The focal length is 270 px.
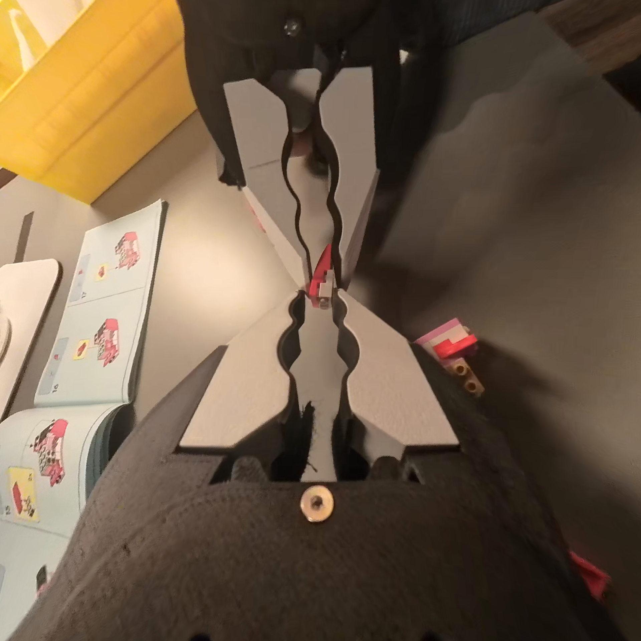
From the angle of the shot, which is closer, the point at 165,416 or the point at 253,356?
the point at 165,416

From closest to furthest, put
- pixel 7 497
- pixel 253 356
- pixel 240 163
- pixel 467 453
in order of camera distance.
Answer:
1. pixel 467 453
2. pixel 253 356
3. pixel 240 163
4. pixel 7 497

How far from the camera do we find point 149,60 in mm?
248

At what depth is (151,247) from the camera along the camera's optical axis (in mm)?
261

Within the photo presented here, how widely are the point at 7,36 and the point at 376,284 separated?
530 millimetres

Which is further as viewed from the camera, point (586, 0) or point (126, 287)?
point (586, 0)

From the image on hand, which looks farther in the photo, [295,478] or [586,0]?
[586,0]

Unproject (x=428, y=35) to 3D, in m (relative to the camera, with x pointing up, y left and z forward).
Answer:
(0.211, -0.080, 0.199)

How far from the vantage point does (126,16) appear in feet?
0.723

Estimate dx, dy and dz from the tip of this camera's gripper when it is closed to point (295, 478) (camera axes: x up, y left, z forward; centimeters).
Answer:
(-10.5, 1.5, 0.1)

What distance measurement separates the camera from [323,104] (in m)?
0.121

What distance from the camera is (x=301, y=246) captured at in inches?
5.30

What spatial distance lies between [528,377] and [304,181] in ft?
0.645

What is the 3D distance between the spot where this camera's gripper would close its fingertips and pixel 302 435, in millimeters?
84

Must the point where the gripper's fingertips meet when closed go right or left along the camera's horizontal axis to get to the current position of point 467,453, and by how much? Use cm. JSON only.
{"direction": "right", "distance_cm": 3.4}

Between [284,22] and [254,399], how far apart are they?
147 mm

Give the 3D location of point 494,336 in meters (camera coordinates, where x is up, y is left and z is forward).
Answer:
(-0.008, -0.089, 0.137)

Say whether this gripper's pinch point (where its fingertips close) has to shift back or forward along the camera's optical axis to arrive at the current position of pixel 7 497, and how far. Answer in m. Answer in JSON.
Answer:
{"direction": "forward", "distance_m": 0.057}

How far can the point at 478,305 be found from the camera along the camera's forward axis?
14.4 cm

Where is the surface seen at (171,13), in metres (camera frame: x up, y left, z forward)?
(0.263, 0.128, 0.231)

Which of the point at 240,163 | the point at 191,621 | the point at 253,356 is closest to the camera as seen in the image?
the point at 191,621

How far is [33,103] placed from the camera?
0.235 m

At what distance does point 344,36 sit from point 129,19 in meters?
0.237

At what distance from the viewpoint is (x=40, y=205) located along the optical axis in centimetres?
38.4

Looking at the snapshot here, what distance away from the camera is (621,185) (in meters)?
0.135

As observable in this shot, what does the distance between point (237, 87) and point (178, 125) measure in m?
0.257

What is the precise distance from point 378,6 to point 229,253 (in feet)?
0.545
